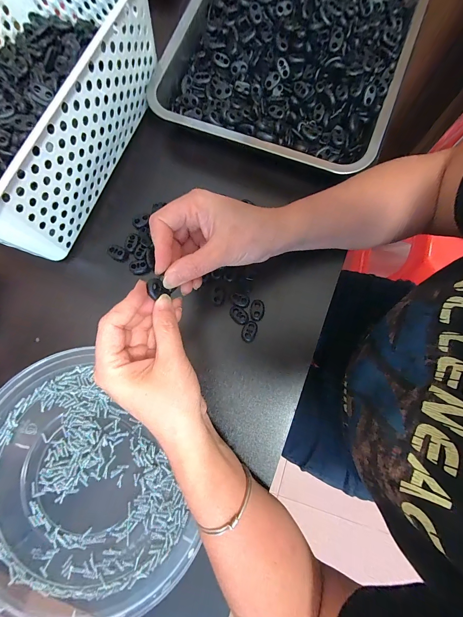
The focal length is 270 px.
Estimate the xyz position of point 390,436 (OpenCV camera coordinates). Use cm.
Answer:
(13.1, 10.6, 21.7)

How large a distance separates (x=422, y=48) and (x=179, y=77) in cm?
75.3

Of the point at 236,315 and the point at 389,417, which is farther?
the point at 236,315

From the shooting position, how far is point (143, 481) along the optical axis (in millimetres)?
263

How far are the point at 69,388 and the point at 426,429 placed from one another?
1.083ft

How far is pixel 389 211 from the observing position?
27.7 centimetres

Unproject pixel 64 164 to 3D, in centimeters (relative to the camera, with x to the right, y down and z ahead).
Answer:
(-15.5, -13.4, 26.2)

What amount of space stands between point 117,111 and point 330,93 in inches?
9.55

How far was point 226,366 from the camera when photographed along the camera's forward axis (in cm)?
34.1

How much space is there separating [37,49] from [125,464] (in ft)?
1.56

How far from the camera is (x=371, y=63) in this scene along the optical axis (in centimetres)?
32.1

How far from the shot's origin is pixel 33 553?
252 millimetres

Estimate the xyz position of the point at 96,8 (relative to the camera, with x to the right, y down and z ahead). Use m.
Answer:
(-0.158, -0.352, 0.335)

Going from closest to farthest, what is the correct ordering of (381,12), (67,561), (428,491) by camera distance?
1. (428,491)
2. (67,561)
3. (381,12)

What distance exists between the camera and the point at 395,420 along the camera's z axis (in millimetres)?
223

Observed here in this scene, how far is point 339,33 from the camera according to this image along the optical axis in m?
0.32

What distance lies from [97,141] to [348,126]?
28.0cm

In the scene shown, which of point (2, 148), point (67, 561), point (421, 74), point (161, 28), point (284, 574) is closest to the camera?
point (284, 574)

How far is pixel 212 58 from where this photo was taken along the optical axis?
0.34 m

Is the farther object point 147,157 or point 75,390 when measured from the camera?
point 147,157

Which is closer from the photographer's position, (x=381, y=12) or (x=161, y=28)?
(x=381, y=12)

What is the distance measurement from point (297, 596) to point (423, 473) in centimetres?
14.0

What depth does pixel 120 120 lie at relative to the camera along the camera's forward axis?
0.31 meters
